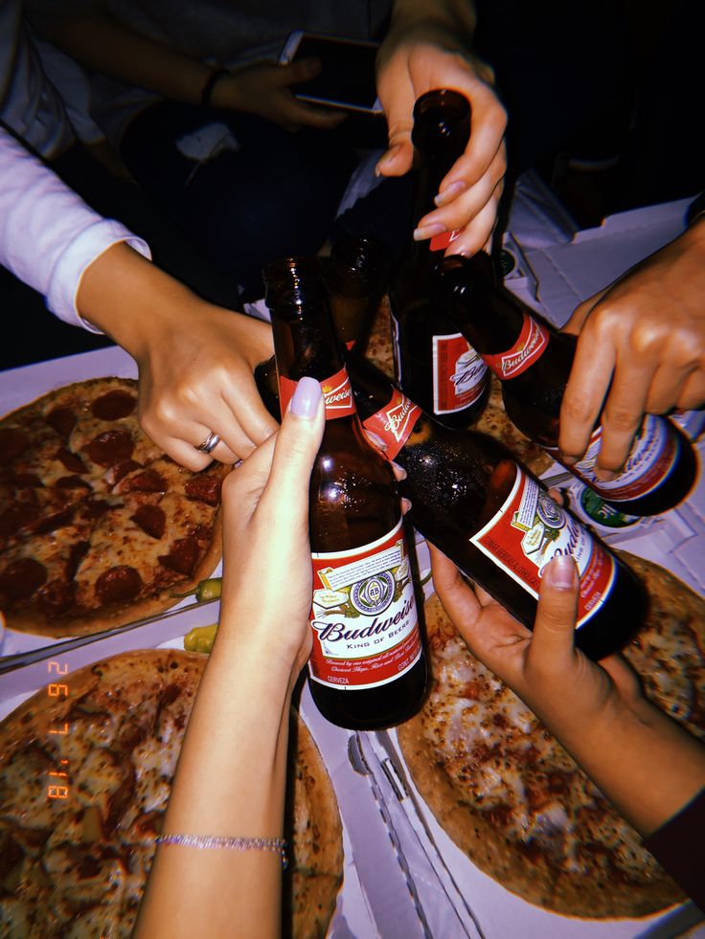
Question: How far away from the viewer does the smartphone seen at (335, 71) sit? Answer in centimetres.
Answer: 54.4

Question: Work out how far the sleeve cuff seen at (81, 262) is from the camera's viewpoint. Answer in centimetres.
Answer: 38.4

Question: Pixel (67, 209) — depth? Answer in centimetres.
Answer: 39.8

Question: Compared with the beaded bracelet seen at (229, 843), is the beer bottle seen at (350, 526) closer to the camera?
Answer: nope

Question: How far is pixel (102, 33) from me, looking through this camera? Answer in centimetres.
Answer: 56.4

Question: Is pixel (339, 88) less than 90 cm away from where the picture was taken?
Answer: yep

